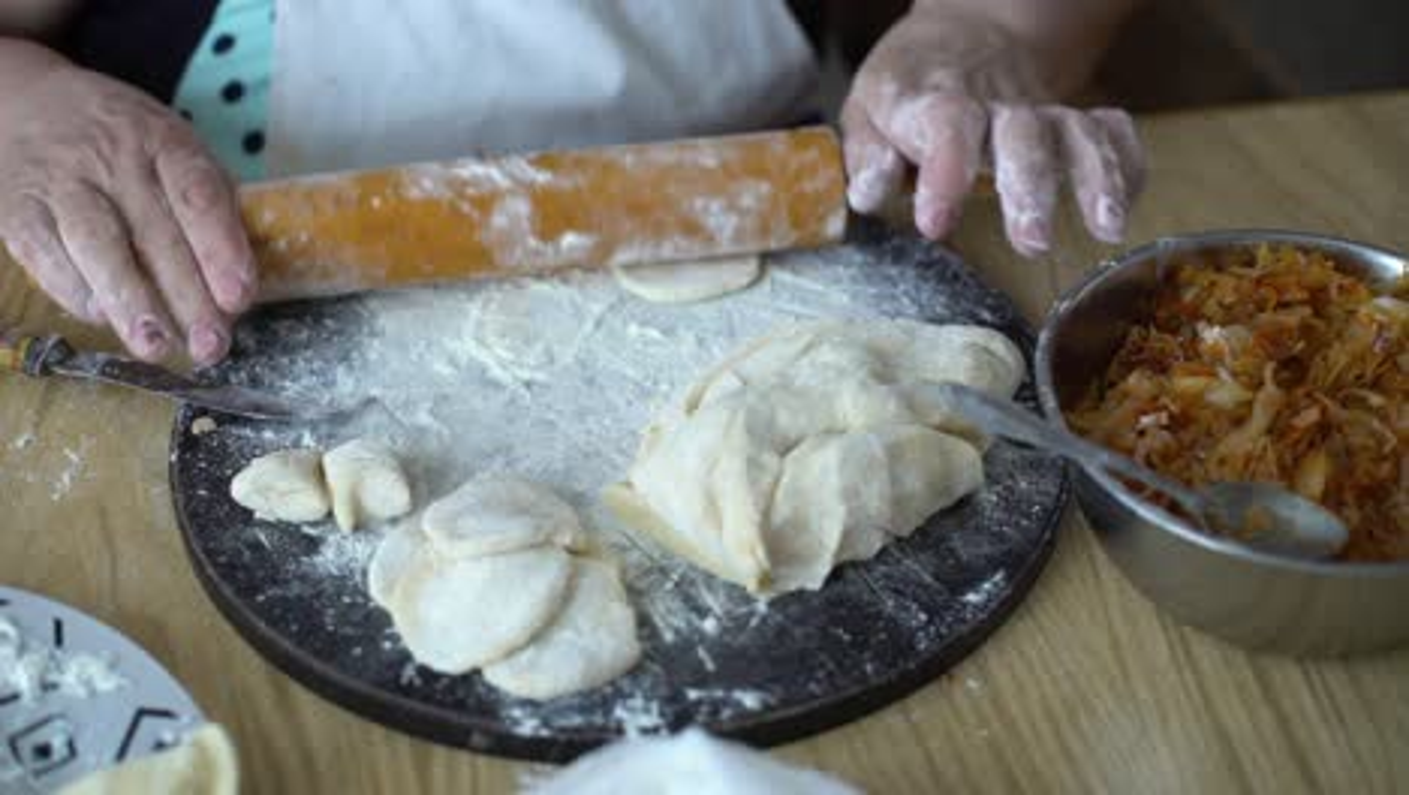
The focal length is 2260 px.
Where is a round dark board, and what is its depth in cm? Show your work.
Location: (678, 673)
Endpoints: (197, 570), (1028, 582)
Span in the image = sqrt((1028 - 197)^2 + (582 - 570)^2) = 831 px
Actual span ≈ 30.4 cm
Depth = focal length * actual span / span in the image = 2260 * 30.4 / 831 = 82.7 cm
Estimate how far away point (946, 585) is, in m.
0.85
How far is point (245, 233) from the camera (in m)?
0.94
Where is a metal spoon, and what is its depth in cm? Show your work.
Location: (1205, 504)
Endpoints: (937, 389), (1341, 546)
Span in the image = sqrt((1341 - 937)^2 + (546 - 389)^2) = 433 px
Actual span ≈ 15.7 cm
Depth = focal length * actual span / span in the image = 2260 * 15.7 / 433 = 81.9 cm
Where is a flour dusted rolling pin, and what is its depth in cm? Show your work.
Location: (549, 212)
Endpoints: (254, 242), (844, 182)
Span in the image = sqrt((844 - 254)^2 + (242 - 182)^2) = 593 px
Actual span ≈ 25.8 cm
Depth = focal length * actual span / span in the image = 2260 * 25.8 / 593 = 98.3 cm
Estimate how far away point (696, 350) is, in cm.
96.2
